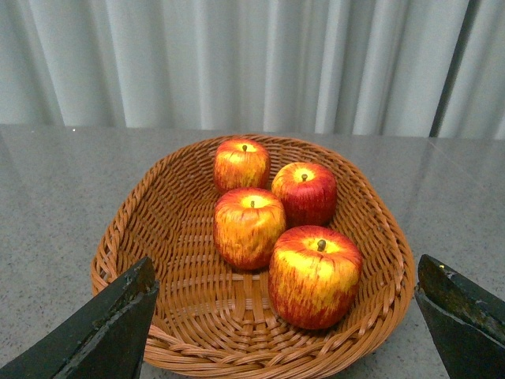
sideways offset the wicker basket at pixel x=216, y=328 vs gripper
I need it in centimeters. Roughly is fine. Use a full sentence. I need to move sideways to line up with the wicker basket at pixel x=216, y=328, and the move is 4 cm to the left.
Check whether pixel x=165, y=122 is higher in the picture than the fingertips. Yes.
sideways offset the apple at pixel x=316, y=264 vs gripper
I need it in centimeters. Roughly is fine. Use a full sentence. I need to move sideways to line up with the apple at pixel x=316, y=264, and the move is 3 cm to the right.
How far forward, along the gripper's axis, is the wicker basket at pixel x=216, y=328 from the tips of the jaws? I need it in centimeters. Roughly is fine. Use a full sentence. Looking down the gripper's axis, the fingertips are behind the wicker basket at pixel x=216, y=328 by 8 cm.
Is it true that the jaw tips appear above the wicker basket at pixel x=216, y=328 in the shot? Yes.
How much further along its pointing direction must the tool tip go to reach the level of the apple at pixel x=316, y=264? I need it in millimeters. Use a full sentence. Ignoring sideways offset, the apple at pixel x=316, y=264 is ahead of the fingertips along the gripper's pointing direction by 75 mm.
